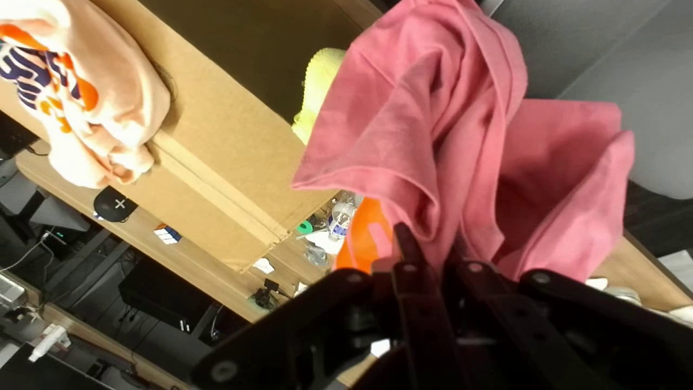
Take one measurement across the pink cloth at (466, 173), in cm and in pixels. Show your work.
Physical size ≈ 8.2 cm
Endpoints: (424, 251), (525, 69)
Size in pixels = √((525 − 424)² + (251 − 69)²) = 208 px
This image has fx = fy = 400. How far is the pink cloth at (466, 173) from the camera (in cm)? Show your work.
Distance from the camera = focal length × physical size ÷ size in pixels = 400 × 8.2 ÷ 208 = 15.8 cm
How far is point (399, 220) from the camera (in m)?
0.15
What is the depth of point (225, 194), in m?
0.54
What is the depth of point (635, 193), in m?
1.38
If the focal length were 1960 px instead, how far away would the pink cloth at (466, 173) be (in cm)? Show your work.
Distance from the camera = focal length × physical size ÷ size in pixels = 1960 × 8.2 ÷ 208 = 77.3 cm
